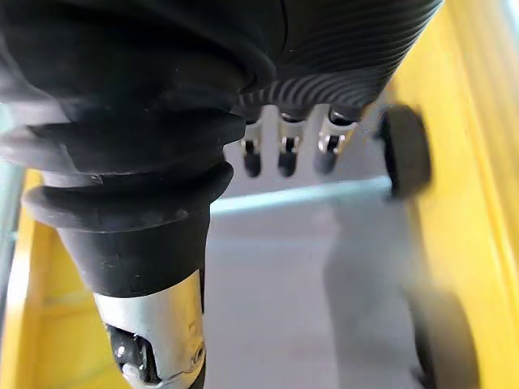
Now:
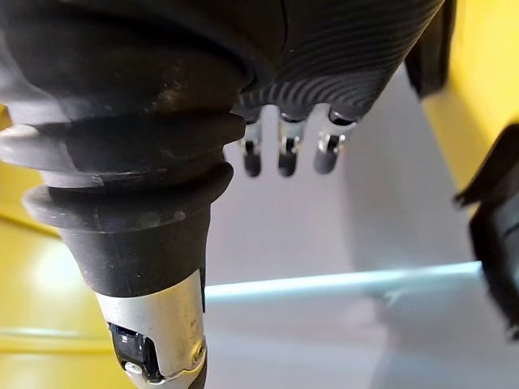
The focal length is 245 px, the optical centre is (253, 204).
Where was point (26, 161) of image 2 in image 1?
on the gripper
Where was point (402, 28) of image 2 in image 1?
on the gripper
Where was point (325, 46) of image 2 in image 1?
on the gripper
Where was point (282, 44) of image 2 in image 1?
on the gripper
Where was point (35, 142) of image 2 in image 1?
on the gripper
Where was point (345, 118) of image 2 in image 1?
on the gripper
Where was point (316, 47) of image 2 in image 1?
on the gripper
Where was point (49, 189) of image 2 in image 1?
on the gripper
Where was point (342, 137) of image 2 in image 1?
on the gripper
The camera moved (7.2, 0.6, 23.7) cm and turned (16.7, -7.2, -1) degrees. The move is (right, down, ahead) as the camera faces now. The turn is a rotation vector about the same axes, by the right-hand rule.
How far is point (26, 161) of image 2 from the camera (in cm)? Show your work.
Match in image 1: it moves with the camera, so can't triangulate
Estimated depth ≈ 5.1 cm
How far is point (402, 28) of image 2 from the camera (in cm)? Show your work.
Match in image 1: it moves with the camera, so can't triangulate
Estimated depth ≈ 6.3 cm
